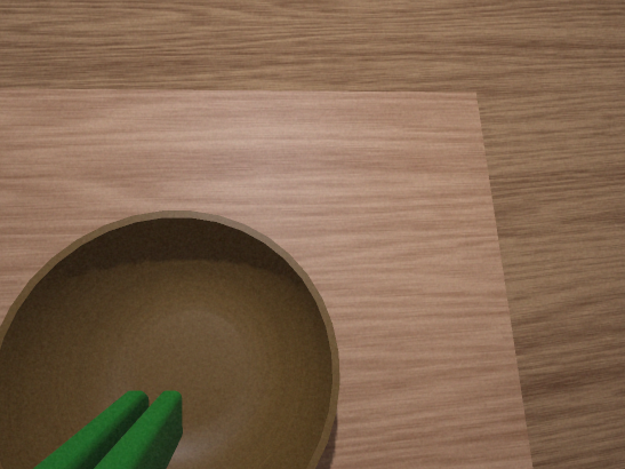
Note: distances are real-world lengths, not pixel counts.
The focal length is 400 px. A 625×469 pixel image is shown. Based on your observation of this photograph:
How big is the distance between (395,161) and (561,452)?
17.4 centimetres

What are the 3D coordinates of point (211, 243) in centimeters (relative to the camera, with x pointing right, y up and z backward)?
(-4.5, -0.4, -17.8)

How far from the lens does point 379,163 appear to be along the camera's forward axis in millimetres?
222

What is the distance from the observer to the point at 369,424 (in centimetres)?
19.1

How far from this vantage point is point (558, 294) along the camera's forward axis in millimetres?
215

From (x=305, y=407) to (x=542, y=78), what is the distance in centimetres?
23.7

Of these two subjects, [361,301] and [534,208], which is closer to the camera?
[361,301]

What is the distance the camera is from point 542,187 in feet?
0.749

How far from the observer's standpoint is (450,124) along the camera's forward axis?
23.1cm

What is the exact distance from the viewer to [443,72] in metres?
0.239

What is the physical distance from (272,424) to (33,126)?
7.52 inches

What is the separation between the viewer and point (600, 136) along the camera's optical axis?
0.786 feet

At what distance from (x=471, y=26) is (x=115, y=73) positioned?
212 mm

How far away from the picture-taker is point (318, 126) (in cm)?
22.3

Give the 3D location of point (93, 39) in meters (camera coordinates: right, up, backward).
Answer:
(-0.120, 0.107, -0.223)

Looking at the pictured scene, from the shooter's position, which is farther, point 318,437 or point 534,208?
point 534,208

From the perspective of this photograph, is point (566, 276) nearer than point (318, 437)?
No
